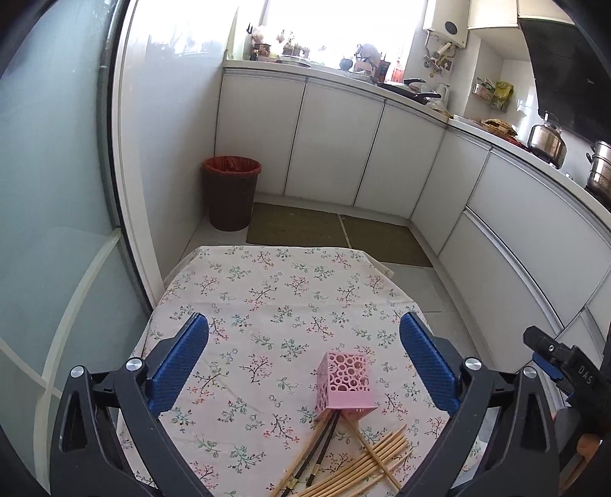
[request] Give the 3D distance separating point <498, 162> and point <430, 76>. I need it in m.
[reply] 1.103m.
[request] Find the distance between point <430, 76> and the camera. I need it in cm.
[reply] 123.3cm.
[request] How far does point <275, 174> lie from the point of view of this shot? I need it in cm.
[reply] 119.5cm.
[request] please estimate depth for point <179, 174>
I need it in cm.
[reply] 72.3cm.
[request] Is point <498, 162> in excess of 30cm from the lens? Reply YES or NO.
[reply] YES.
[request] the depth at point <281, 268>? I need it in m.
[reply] 0.557m.
